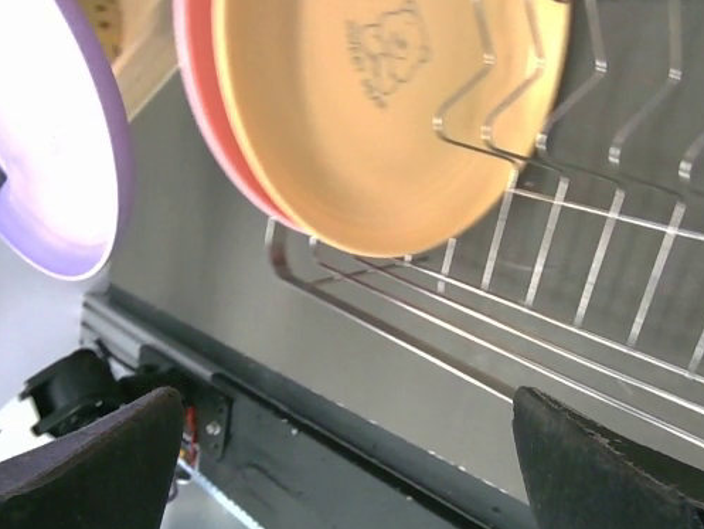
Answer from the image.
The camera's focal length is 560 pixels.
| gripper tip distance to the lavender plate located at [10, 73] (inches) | 12 |
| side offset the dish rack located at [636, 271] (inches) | right: 6 |
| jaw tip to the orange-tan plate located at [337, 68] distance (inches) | 7 |
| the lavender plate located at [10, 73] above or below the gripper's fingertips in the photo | above |
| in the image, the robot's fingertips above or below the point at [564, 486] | above |
